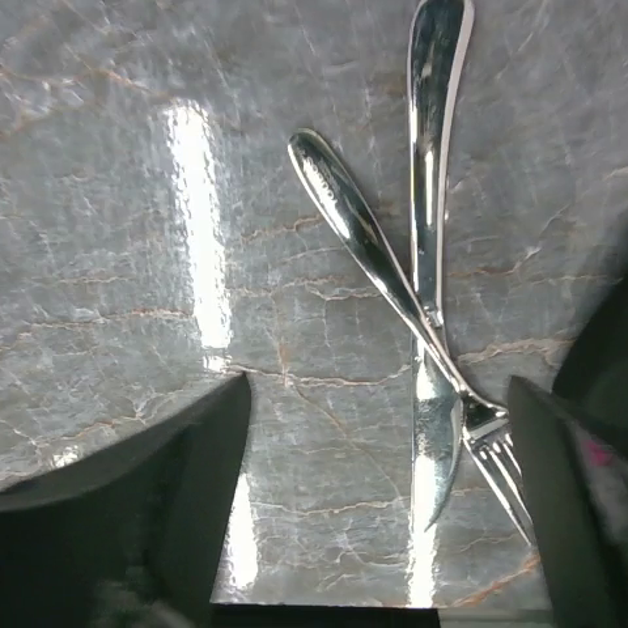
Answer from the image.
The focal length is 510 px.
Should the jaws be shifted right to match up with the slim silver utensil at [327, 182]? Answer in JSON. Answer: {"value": false}
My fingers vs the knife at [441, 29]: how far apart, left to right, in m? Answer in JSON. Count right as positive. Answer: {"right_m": 0.021}
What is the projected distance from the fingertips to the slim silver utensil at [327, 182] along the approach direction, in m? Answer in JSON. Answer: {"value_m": 0.076}
